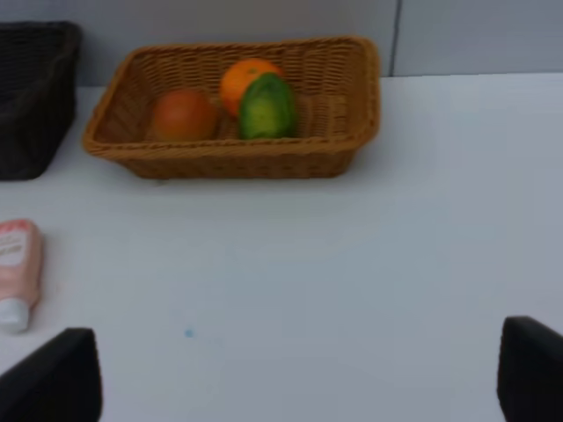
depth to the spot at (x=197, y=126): 56.9 centimetres.
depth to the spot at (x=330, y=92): 64.4 centimetres.
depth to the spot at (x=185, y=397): 40.4 centimetres.
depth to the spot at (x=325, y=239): 49.8 centimetres.
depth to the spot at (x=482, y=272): 45.4 centimetres.
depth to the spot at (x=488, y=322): 42.1 centimetres.
